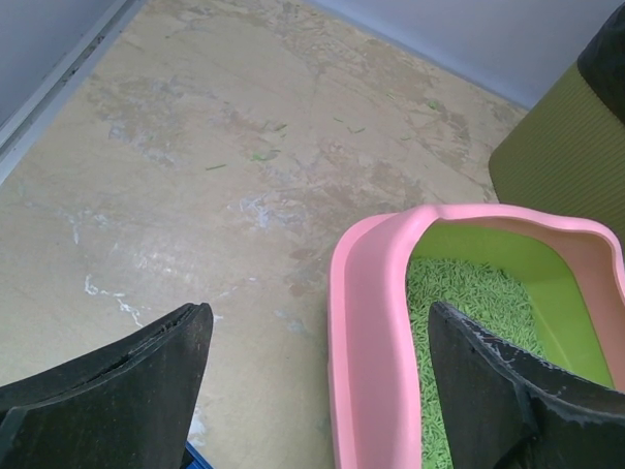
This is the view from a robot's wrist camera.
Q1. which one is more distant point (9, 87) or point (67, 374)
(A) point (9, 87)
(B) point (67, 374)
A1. (A)

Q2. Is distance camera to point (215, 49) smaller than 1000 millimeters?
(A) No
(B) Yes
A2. (B)

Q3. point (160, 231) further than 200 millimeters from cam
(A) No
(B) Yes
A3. (B)

